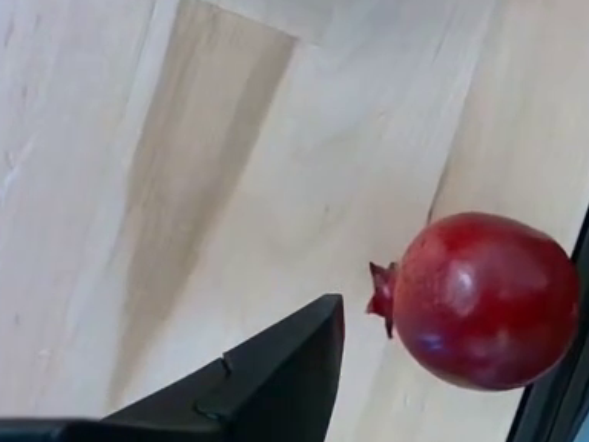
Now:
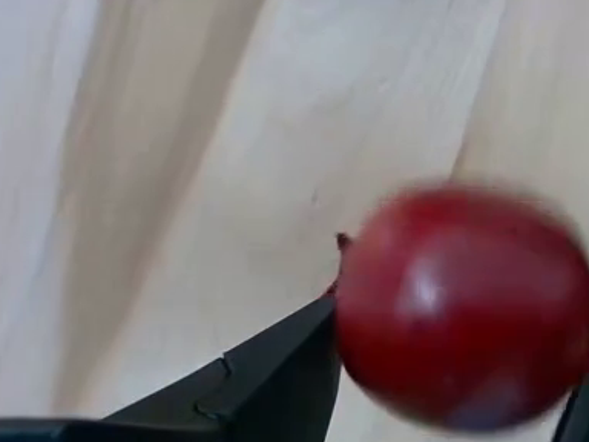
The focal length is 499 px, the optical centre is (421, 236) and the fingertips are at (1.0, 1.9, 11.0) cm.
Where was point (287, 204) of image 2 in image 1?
[306, 214]
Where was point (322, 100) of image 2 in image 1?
[336, 130]
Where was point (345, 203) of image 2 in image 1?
[351, 212]
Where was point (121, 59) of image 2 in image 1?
[180, 99]
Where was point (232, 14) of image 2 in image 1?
[267, 62]
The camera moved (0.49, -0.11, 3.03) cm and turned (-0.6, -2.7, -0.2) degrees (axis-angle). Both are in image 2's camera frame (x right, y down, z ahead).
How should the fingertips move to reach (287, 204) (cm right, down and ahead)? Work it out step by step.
Match in image 1: (306, 214)
Lens distortion: small
With the camera's turn undone = (306, 214) rotated by (0.6, 2.7, 0.2) degrees = (331, 209)
Shift in x = 331 - 287 = 44 px
Pixels from centre = 331 - 421 = -90 px
Depth = (focal length * move right - pixels from centre * move ahead) / shift = (499 * 0.49 - (-90) * 3.03) / 44 = (244.51 - (-272.7)) / 44 = 517.21 / 44 = 11.8 cm
Right of the camera = (x - centre x) * depth / focal length = (287 - 421) * 11.8 / 499 = -3.2 cm
Down from the camera = (y - centre y) * depth / focal length = (204 - 236) * 11.8 / 499 = -0.8 cm
From the fingertips = (right, down, depth) - fingertips = (-3.2, -0.8, 11.8) - (1.0, 1.9, 11.0) = (-4.2, -2.7, 0.8) cm
Is that point where the fingertips would close? no
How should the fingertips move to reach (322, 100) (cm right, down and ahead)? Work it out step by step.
Match in image 1: (336, 130)
Lens distortion: small
With the camera's turn undone = (336, 130) rotated by (0.6, 2.7, 0.2) degrees = (360, 125)
Shift in x = 360 - 322 = 38 px
Pixels from centre = 360 - 421 = -61 px
Depth = (focal length * move right - pixels from centre * move ahead) / shift = (499 * 0.49 - (-61) * 3.03) / 38 = (244.51 - (-184.83)) / 38 = 429.34 / 38 = 11.3 cm
Right of the camera = (x - centre x) * depth / focal length = (322 - 421) * 11.3 / 499 = -2.2 cm
Down from the camera = (y - centre y) * depth / focal length = (100 - 236) * 11.3 / 499 = -3.1 cm
From the fingertips = (right, down, depth) - fingertips = (-2.2, -3.1, 11.3) - (1.0, 1.9, 11.0) = (-3.2, -5.0, 0.3) cm
Is that point where the fingertips would close? no
